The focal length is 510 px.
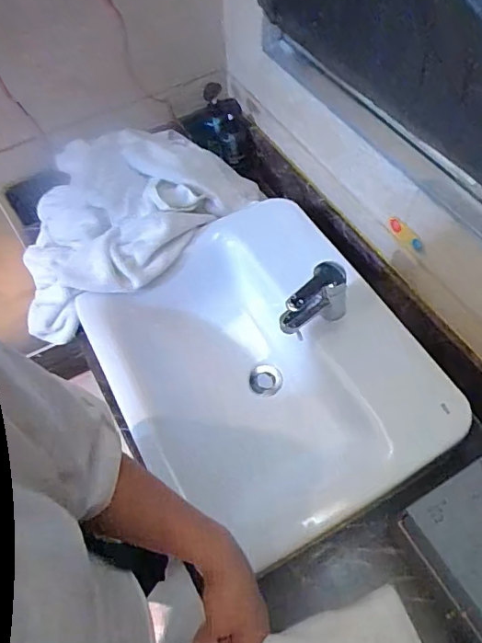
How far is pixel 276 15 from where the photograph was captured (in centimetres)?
76.4

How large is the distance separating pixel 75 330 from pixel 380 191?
22.11 inches

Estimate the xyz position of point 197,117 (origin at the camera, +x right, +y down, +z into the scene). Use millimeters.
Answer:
(-87, -409, 1021)

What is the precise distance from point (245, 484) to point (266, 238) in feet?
1.418

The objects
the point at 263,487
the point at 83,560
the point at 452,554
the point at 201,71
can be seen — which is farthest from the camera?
the point at 201,71

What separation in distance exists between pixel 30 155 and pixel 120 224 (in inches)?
9.33

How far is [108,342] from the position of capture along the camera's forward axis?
0.860 m

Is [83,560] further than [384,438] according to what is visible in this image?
No

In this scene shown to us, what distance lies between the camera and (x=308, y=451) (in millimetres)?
775

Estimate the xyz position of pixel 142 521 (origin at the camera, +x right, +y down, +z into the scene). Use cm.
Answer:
(-9.0, 18.3, 46.8)

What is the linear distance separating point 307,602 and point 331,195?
64.3 centimetres

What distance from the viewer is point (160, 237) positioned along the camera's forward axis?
85.9cm

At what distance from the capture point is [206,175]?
3.085 feet

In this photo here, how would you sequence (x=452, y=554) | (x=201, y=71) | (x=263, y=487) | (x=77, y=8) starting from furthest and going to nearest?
(x=201, y=71)
(x=77, y=8)
(x=263, y=487)
(x=452, y=554)

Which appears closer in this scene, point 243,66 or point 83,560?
point 83,560

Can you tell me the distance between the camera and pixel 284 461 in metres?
0.767

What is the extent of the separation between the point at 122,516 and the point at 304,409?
1.424 feet

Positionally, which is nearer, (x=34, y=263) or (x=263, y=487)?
(x=263, y=487)

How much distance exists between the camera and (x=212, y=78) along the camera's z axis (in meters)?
1.009

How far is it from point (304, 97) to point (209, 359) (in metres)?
0.471

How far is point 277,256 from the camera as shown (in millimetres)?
924

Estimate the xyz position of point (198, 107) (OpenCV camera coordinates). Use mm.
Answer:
(-85, -428, 1018)

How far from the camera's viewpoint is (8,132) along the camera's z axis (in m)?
0.899
